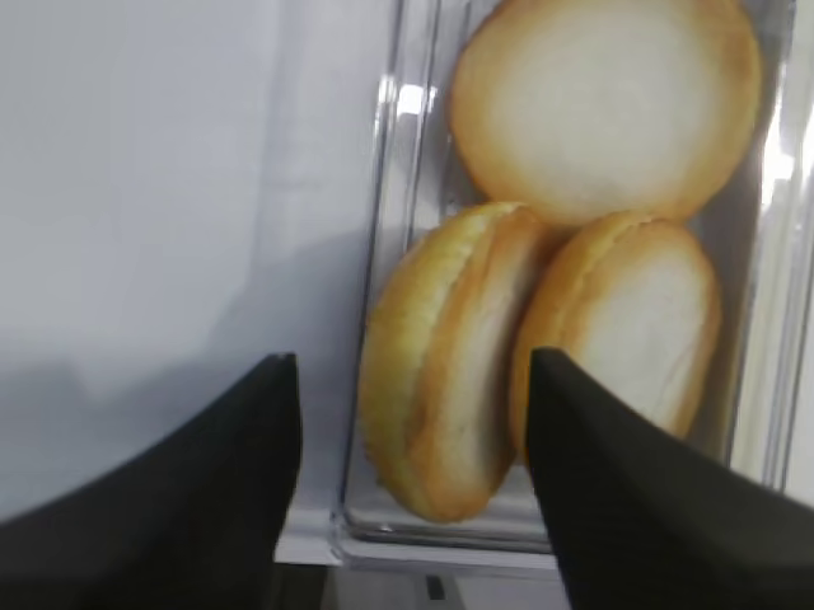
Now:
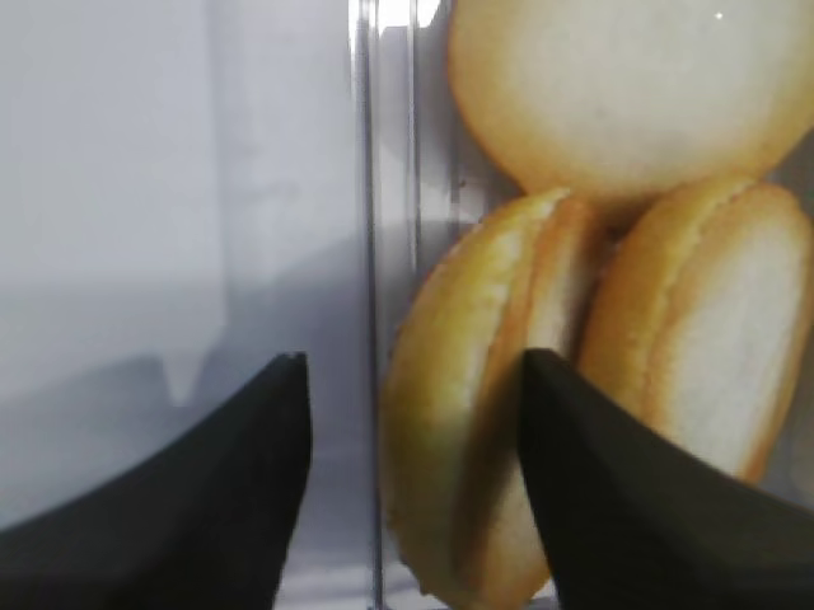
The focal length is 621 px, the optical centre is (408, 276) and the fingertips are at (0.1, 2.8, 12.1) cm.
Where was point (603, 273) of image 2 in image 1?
[545, 271]
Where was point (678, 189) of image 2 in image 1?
[605, 215]
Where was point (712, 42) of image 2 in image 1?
[643, 115]
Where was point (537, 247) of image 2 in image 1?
[498, 229]
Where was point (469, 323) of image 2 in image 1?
[442, 265]
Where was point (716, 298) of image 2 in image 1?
[625, 294]
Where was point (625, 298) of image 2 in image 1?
[555, 280]
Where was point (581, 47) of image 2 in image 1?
[547, 104]
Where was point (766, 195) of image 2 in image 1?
[670, 231]
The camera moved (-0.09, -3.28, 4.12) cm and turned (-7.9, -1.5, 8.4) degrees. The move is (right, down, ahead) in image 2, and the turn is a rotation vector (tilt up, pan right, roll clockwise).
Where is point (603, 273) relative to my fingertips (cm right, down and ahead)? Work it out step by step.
Same point in image 1: (545, 271)
Lens distortion: small
Without the rotation = (545, 271) rotated by (7.9, 1.5, -8.4) degrees = (555, 163)
Shift in y = 163 - 273 = -110 px
Pixels from centre = 163 - 276 = -113 px
Depth = (focal length * move down - pixels from centre * move ahead) / shift = (621 * (-3.28) - (-113) * 4.12) / (-110) = (-2036.88 - (-465.56)) / (-110) = -1571.32 / (-110) = 14.3 cm
Right of the camera = (x - centre x) * depth / focal length = (603 - 408) * 14.3 / 621 = 4.5 cm
Down from the camera = (y - centre y) * depth / focal length = (273 - 276) * 14.3 / 621 = -0.1 cm
From the fingertips = (right, down, depth) - fingertips = (4.5, -0.1, 14.3) - (0.1, 2.8, 12.1) = (4.4, -2.9, 2.2) cm
Would closing now pinch that exact spot? no
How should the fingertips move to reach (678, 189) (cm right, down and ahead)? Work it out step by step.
Same point in image 1: (605, 215)
Lens distortion: small
Without the rotation = (605, 215) rotated by (7.9, 1.5, -8.4) degrees = (611, 95)
Shift in y = 95 - 189 = -94 px
Pixels from centre = 95 - 276 = -181 px
Depth = (focal length * move down - pixels from centre * move ahead) / shift = (621 * (-3.28) - (-181) * 4.12) / (-94) = (-2036.88 - (-745.72)) / (-94) = -1291.16 / (-94) = 13.7 cm
Right of the camera = (x - centre x) * depth / focal length = (678 - 408) * 13.7 / 621 = 6.0 cm
Down from the camera = (y - centre y) * depth / focal length = (189 - 276) * 13.7 / 621 = -1.9 cm
From the fingertips = (right, down, depth) - fingertips = (6.0, -1.9, 13.7) - (0.1, 2.8, 12.1) = (5.9, -4.7, 1.6) cm
Would closing now pinch that exact spot? no
